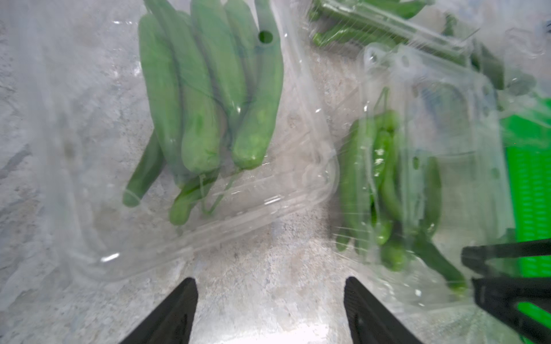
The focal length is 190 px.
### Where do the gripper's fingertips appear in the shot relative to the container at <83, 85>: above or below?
below

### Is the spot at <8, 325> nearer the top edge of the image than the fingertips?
no

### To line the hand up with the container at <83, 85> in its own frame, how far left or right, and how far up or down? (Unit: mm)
left: 128 millimetres, up: 80 millimetres

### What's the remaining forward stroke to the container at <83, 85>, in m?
~0.080 metres

